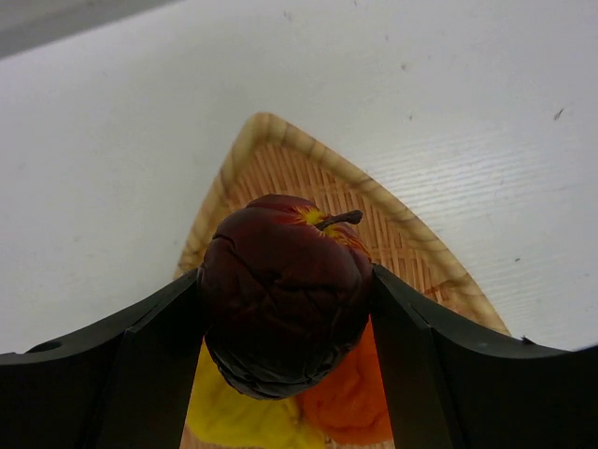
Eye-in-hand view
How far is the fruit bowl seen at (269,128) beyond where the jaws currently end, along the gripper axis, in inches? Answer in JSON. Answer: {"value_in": 2.8}
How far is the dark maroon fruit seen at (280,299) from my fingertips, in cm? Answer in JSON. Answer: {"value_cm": 4.1}
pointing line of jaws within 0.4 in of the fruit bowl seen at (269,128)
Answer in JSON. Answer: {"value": false}
